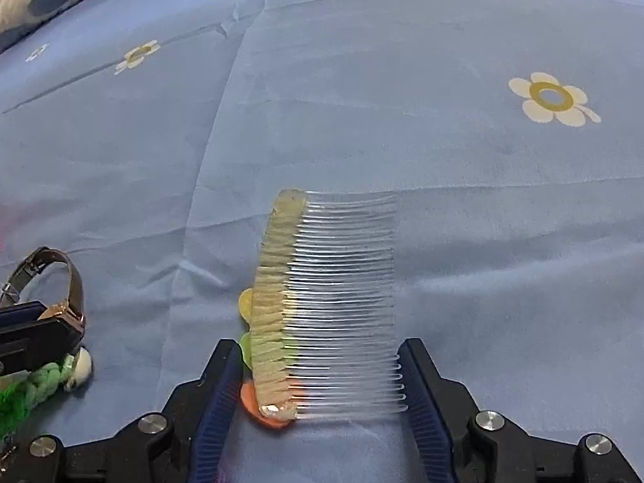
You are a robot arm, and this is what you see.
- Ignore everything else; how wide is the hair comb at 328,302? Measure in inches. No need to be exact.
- 2 in
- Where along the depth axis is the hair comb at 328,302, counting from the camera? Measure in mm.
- 135 mm
